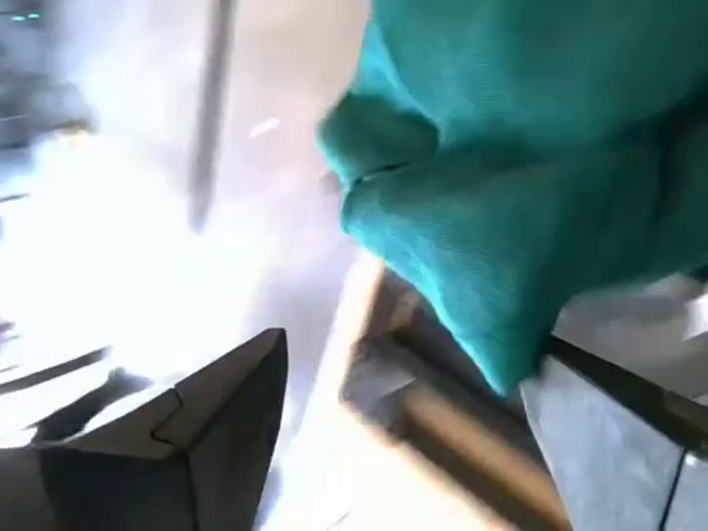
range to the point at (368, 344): 36.3 centimetres
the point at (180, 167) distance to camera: 203.0 centimetres
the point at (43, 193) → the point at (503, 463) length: 326.6 centimetres
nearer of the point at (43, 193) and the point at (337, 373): the point at (337, 373)
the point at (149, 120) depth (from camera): 208.5 centimetres
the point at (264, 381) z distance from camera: 8.6 centimetres
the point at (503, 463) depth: 31.9 centimetres
